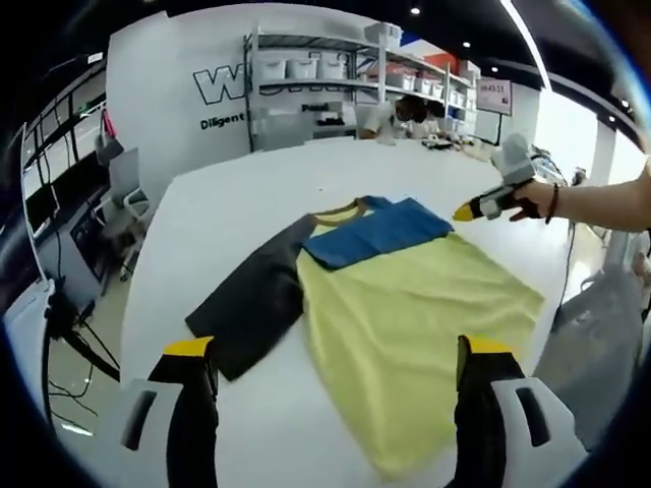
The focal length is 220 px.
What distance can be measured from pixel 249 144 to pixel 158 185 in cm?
123.8

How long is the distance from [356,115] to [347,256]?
8.220ft

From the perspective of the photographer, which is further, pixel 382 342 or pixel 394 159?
pixel 394 159

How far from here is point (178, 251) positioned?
0.353m

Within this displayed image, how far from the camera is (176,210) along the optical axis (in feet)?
1.632

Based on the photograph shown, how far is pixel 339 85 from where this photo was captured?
2309mm

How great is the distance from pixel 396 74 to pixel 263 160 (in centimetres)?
277.9

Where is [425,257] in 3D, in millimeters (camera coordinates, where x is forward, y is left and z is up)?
(334, -158, -22)

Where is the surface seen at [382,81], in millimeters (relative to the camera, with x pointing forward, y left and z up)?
(1997, -628, 1950)

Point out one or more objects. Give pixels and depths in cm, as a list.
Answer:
- white worktop [203,219]: 45.0 cm

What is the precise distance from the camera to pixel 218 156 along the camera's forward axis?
2.148 metres

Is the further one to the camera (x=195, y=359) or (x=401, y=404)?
(x=401, y=404)

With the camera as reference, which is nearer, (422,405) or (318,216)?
(422,405)

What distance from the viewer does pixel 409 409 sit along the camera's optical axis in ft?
0.509

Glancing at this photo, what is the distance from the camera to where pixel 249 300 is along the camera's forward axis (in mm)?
260

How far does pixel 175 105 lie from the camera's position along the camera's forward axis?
153.3cm

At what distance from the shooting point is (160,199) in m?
1.953

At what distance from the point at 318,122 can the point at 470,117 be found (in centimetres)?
370.6
